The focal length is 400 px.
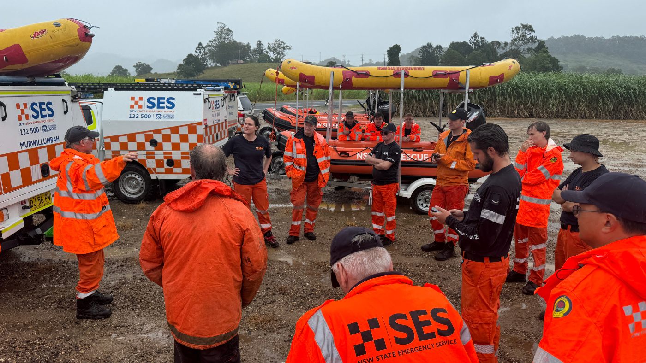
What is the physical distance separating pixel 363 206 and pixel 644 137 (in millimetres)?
15596

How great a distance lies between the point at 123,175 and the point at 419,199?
540cm

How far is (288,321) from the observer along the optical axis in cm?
384

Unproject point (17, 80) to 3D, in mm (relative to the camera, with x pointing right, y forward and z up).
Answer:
(-3161, 4109, 1044)

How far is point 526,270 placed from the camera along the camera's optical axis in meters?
4.70

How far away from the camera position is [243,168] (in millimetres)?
5508

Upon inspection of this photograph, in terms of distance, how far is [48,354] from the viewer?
3.24 m

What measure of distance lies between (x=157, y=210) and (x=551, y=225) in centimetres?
663

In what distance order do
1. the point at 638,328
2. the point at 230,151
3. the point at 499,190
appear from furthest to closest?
1. the point at 230,151
2. the point at 499,190
3. the point at 638,328

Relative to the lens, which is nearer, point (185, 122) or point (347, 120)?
point (185, 122)

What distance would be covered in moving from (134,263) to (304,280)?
221 centimetres

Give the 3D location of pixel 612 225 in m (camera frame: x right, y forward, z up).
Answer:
(1.05, 1.44, -0.16)

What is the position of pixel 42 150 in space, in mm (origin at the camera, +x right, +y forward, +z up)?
(-3049, 4309, 338)

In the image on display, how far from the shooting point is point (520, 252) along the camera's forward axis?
15.3ft

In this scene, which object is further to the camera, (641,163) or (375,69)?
(641,163)

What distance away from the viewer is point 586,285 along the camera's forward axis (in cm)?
133

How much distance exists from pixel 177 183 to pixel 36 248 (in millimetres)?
3624

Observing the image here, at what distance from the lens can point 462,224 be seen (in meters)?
2.96

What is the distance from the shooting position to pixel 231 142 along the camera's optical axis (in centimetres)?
550

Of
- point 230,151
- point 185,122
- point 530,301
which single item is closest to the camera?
point 530,301

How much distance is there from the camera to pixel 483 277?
9.43 ft

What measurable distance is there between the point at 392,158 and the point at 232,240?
11.9 ft

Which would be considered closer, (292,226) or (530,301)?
(530,301)
